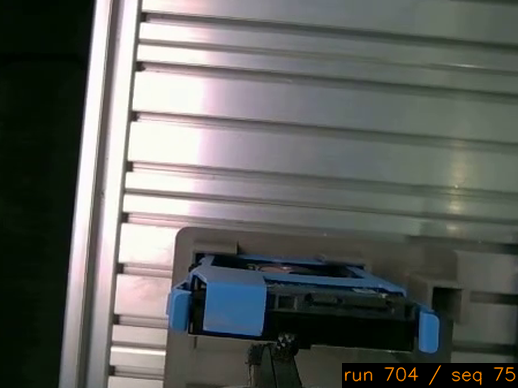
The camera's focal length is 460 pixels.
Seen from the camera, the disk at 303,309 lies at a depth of 8.0 inches.
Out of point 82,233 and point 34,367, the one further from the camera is point 34,367.
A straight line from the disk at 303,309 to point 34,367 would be 45.6 inches long.
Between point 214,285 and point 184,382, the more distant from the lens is point 184,382.
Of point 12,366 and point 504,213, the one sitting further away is point 12,366.
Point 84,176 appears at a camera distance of 13.8 inches.
